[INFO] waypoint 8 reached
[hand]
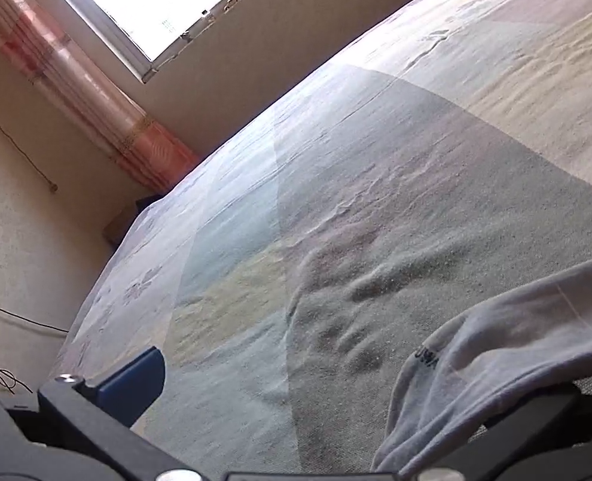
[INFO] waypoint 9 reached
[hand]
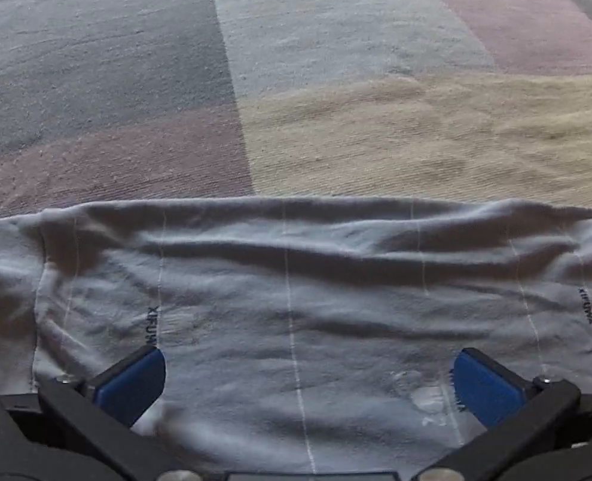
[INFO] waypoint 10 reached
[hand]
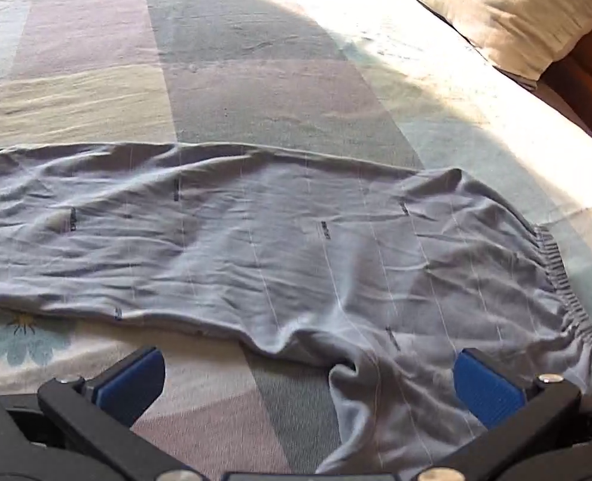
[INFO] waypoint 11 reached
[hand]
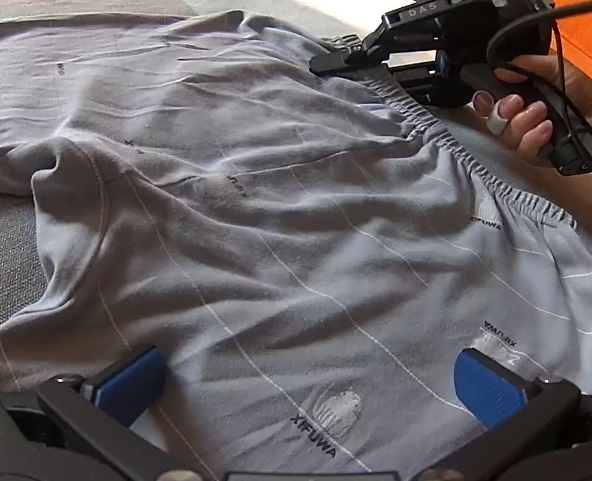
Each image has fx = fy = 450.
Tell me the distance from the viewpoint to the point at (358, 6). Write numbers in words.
fifty-one centimetres
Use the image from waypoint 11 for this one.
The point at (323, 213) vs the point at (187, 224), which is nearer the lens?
the point at (187, 224)
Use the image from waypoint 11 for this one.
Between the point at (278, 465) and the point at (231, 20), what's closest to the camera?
the point at (278, 465)
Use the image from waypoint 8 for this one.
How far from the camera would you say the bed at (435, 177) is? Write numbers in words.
thirty-seven centimetres
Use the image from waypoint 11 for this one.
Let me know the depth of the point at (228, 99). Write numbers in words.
twenty-six centimetres
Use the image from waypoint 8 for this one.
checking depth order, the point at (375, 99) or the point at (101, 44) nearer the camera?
the point at (375, 99)
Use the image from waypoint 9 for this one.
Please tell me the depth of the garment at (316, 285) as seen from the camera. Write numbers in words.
eighteen centimetres
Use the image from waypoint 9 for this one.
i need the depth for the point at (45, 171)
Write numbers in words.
twenty centimetres
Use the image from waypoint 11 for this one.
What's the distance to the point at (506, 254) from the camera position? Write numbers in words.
twenty-four centimetres
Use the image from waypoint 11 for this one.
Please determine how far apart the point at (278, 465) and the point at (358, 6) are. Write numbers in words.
fifty-four centimetres
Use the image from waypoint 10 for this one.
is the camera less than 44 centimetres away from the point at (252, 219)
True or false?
true
